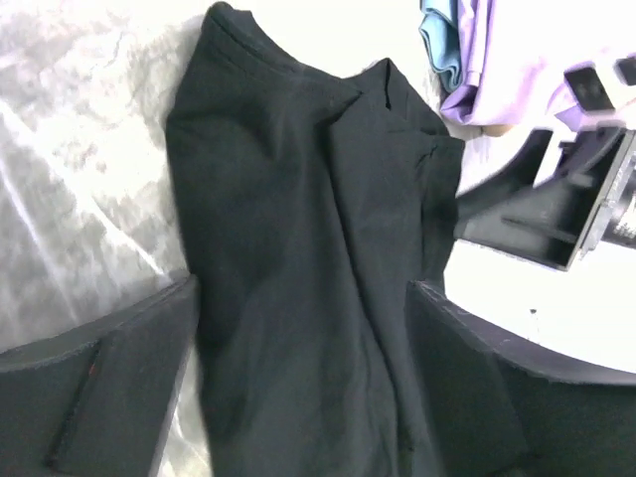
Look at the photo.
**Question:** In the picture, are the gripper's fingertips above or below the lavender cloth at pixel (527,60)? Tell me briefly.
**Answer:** The gripper's fingertips appear below the lavender cloth at pixel (527,60) in the picture.

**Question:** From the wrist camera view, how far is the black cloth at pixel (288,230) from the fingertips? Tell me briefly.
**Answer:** Roughly 4.6 centimeters.

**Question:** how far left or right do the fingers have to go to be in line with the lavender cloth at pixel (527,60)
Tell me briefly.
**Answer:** Estimate: 18.6 centimeters right.

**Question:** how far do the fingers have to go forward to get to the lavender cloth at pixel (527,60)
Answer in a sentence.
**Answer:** I'd say 25.6 centimeters.

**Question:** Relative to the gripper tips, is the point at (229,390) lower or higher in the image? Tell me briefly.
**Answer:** In the image, the point at (229,390) appears lower than the gripper tips.

